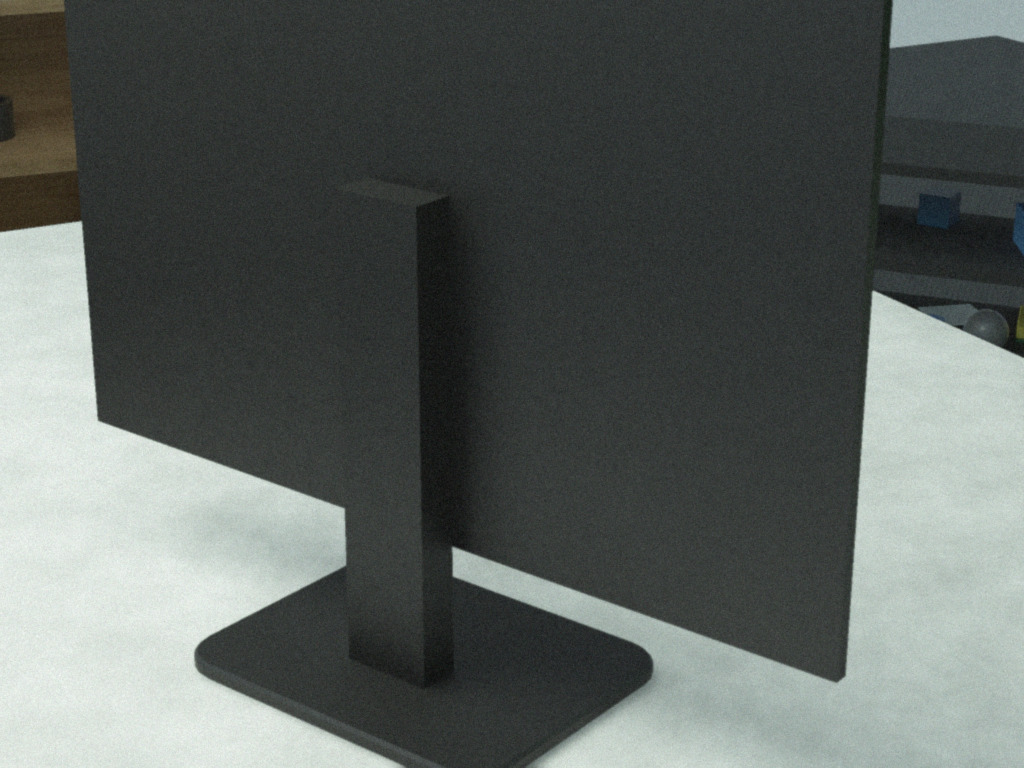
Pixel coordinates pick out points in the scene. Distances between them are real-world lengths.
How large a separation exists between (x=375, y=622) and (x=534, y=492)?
0.131m

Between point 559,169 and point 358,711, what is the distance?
312mm

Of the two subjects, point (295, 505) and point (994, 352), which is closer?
point (295, 505)

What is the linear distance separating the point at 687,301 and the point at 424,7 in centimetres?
19.7

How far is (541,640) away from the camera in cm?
112.1

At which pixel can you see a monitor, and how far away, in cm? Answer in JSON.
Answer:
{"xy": [496, 327], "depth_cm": 99.8}

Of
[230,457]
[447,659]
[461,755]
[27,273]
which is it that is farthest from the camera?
[27,273]

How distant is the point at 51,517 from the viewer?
1297 millimetres

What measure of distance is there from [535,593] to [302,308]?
0.787ft

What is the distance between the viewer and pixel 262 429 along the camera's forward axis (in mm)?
1133

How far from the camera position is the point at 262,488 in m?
1.340

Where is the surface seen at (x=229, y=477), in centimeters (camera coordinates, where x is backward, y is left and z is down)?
(-135.7, 19.3, 6.4)

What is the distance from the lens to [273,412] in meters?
1.123

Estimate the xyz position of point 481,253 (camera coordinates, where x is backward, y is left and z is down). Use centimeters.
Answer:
(-99.0, 1.5, -6.5)

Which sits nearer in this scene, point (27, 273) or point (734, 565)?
point (734, 565)

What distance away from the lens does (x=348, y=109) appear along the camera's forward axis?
101.9 centimetres

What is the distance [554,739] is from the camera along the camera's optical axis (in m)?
1.029

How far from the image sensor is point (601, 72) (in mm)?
912
